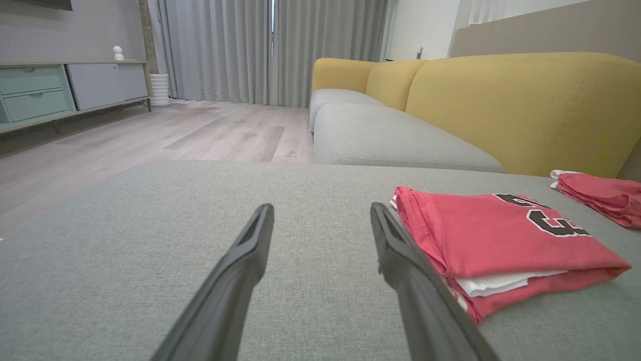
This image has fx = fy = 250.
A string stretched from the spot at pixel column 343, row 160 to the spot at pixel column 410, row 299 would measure 0.642 metres.
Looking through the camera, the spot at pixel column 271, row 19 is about 3.081 metres away.
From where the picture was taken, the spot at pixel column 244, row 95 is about 3.457 metres away.
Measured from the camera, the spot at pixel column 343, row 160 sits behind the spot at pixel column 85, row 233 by 0.452 metres.
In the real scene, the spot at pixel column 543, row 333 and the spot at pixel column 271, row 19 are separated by 3.794 metres, point to point.
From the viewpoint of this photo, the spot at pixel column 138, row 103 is 2.649 metres away.
